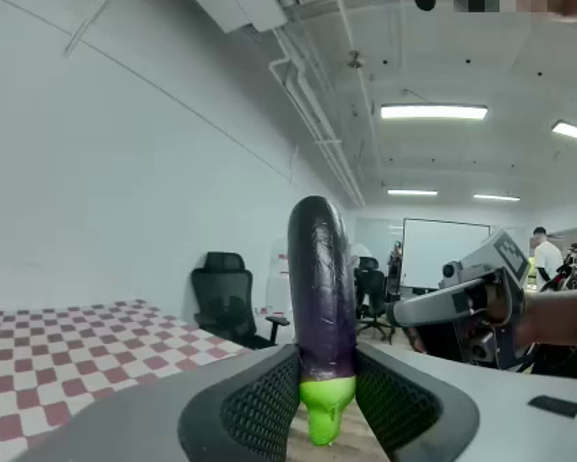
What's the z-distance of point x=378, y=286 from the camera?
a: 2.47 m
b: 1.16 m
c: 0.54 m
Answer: a
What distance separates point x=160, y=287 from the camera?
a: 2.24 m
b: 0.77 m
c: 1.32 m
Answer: c
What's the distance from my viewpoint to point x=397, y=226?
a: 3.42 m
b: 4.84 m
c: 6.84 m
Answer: b
